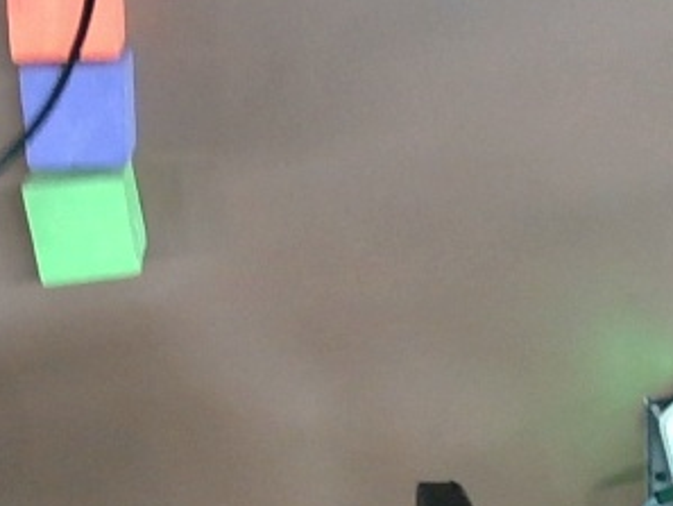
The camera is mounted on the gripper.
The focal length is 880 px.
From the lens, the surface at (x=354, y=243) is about 590 millimetres away.
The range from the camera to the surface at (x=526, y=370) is 645 millimetres.
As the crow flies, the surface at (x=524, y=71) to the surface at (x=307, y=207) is 162 millimetres.
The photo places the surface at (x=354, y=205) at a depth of 581 millimetres.
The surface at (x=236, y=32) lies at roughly 528 millimetres from the camera.
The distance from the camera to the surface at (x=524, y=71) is 566 millimetres.
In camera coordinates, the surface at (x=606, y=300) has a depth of 634 millimetres.
